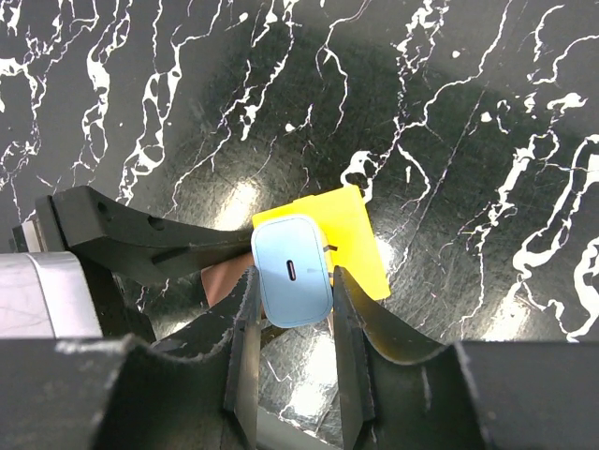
Query: Say the depth of the surface at [241, 329]. A rough figure will do.
Result: Roughly 9 centimetres
Query: Say the depth of the surface at [412, 193]. A rough figure will do.
Result: Roughly 26 centimetres
Query: Say the depth of the surface at [431, 206]. A rough figure will do.
Result: Roughly 25 centimetres
Query: Say the depth of the surface at [582, 161]. A rough figure will do.
Result: Roughly 24 centimetres
Query: Say the depth of the surface at [235, 396]. A rough figure will do.
Result: Roughly 8 centimetres
